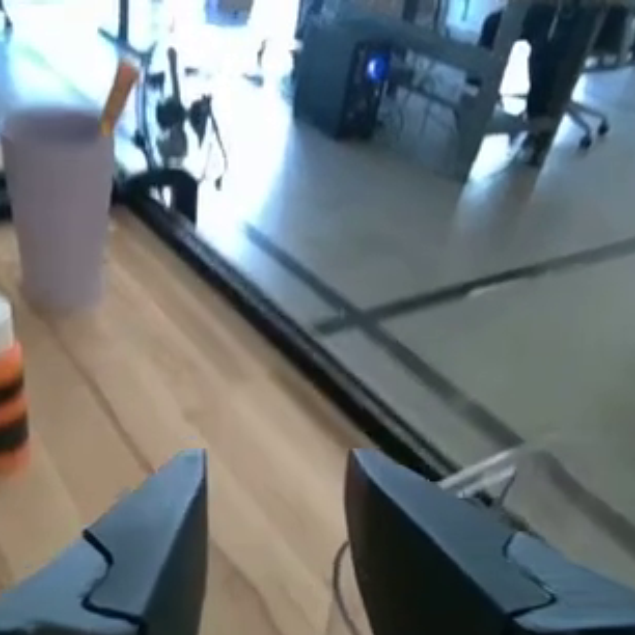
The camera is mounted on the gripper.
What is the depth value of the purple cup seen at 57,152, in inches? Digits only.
16.9
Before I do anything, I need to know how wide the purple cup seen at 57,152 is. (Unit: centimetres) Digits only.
6.7
